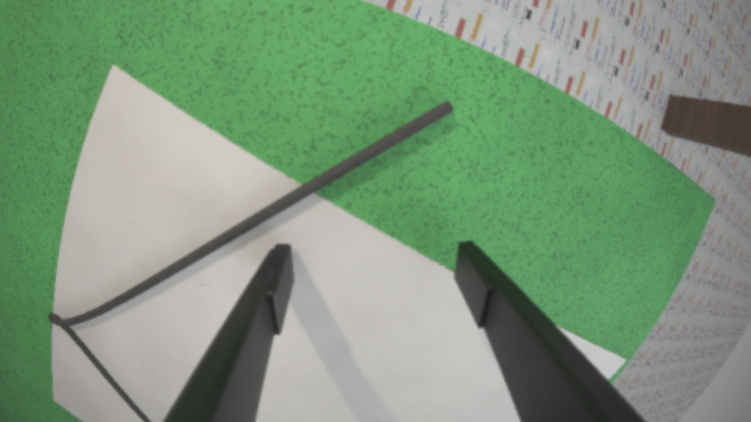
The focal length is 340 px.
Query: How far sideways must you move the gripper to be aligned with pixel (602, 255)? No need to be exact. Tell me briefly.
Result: 13 centimetres to the right.
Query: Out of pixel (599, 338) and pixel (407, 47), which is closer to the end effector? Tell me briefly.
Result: The closer one is pixel (407, 47).
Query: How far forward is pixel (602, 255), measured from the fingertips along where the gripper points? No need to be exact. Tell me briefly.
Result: About 1 centimetre, forward only.
